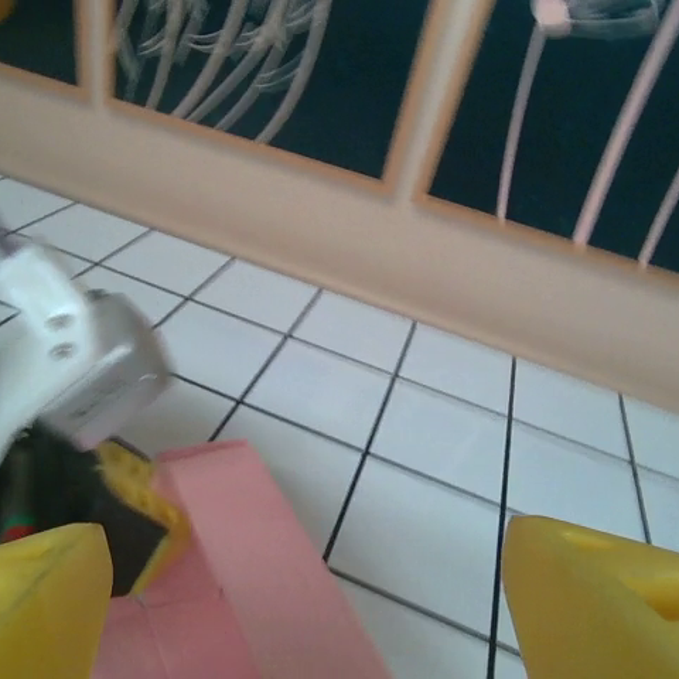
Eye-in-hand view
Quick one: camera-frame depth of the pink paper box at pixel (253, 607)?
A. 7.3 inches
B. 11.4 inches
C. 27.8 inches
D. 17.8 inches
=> A
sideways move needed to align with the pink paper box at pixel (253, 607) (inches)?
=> 0.6 inches left.
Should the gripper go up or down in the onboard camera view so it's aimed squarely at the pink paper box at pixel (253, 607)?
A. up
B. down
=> B
